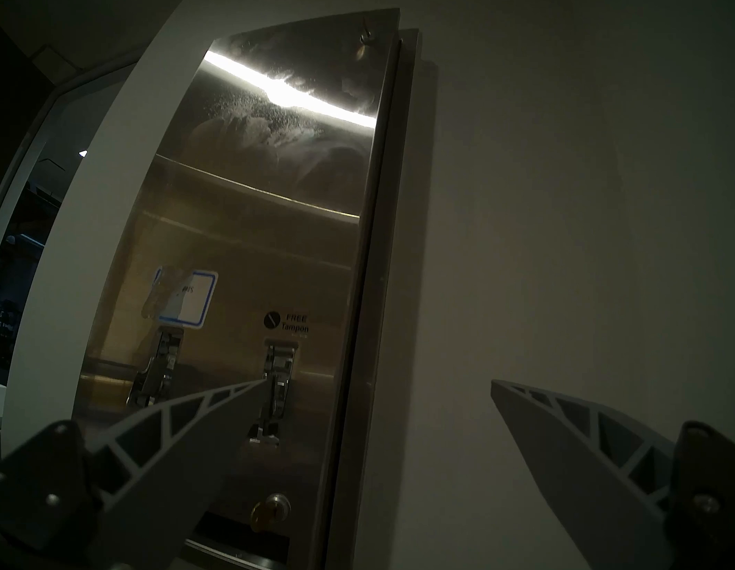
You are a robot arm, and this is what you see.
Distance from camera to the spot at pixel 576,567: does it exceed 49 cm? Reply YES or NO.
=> NO.
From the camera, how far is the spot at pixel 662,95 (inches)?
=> 14.2 in.
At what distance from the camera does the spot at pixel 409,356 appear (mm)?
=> 314 mm.
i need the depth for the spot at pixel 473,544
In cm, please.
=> 24.1 cm.
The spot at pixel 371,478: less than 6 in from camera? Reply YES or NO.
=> NO.
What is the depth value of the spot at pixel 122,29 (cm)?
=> 125.9 cm.
